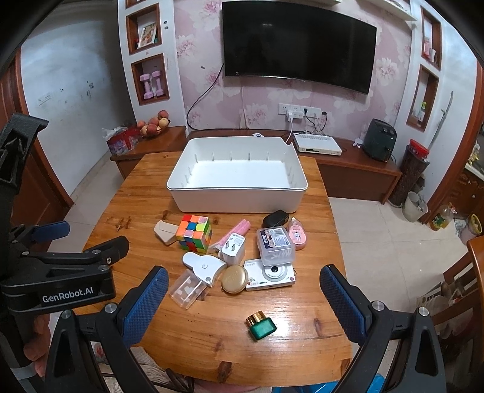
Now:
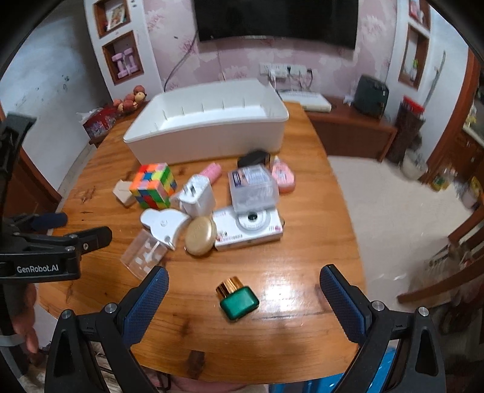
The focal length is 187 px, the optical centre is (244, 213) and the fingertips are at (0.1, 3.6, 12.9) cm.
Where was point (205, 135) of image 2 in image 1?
[239, 196]
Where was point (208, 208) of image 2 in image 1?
[240, 258]
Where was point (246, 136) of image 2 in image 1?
[271, 199]
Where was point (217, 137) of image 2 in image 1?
[249, 199]
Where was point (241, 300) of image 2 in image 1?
[264, 326]
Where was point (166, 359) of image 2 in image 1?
[201, 368]
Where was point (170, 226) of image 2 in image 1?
[210, 269]
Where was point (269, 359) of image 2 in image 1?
[278, 368]
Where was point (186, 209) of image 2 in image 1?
[224, 258]
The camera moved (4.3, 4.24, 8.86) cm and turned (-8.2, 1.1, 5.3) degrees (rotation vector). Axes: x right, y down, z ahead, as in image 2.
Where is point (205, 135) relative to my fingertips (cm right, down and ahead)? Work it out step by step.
In image 1: (239, 196)
Lens distortion: too large to triangulate
Depth by eye ≈ 29.1 cm
Right of the camera ≈ -6.6 cm
Down from the camera ≈ -13.2 cm
From the fingertips = (right, down, depth) − fingertips = (-6.6, -13.2, 29.1) − (0.1, 3.6, 12.9) = (-6.7, -16.8, 16.2) cm
Between the fingers? no
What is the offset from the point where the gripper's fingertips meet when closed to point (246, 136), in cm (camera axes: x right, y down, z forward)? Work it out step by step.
In image 1: (271, 199)
Lens distortion: too large to triangulate
Depth by eye ≈ 30.1 cm
Right of the camera ≈ 0.3 cm
Down from the camera ≈ -13.3 cm
From the fingertips = (right, down, depth) − fingertips = (0.3, -13.3, 30.1) − (0.1, 3.6, 12.9) = (0.2, -16.9, 17.2) cm
Between the fingers? no
